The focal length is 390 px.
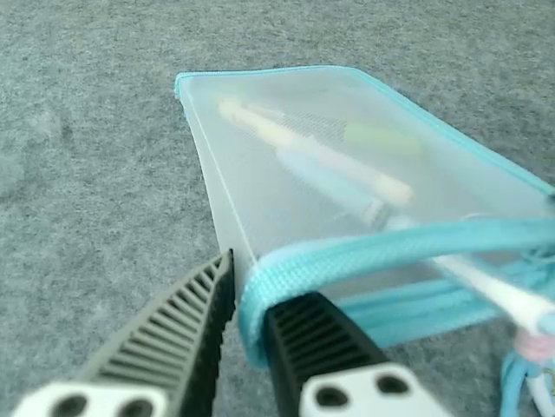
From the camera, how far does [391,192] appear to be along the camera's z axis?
199mm

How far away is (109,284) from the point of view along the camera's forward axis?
7.69 inches

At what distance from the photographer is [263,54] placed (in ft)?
0.91

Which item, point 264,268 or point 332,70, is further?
point 332,70

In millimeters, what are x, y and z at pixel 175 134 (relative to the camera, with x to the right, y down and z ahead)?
(-62, -48, 239)

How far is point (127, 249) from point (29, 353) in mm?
62

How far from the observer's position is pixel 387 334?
0.12m

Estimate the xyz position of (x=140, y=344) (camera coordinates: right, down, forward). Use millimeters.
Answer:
(-30, 29, 87)

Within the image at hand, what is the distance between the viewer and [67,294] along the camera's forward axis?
193 millimetres

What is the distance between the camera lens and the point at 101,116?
0.800ft

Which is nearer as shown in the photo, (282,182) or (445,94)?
(282,182)

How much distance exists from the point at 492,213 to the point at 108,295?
0.642ft

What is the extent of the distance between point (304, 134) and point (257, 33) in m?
0.11

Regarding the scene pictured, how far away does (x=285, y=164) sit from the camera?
206 mm

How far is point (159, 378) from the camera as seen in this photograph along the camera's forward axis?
0.08m

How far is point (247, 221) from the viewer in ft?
0.58

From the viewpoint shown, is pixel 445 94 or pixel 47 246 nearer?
pixel 47 246

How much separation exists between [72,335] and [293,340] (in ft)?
0.46

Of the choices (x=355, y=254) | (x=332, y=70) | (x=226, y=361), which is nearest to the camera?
(x=355, y=254)

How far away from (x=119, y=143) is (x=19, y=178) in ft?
0.19

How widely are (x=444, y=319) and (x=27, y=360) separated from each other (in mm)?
179

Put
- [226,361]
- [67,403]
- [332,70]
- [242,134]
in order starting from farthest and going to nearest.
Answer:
[332,70]
[242,134]
[226,361]
[67,403]

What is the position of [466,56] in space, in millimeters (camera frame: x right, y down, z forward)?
(135, -111, 280)
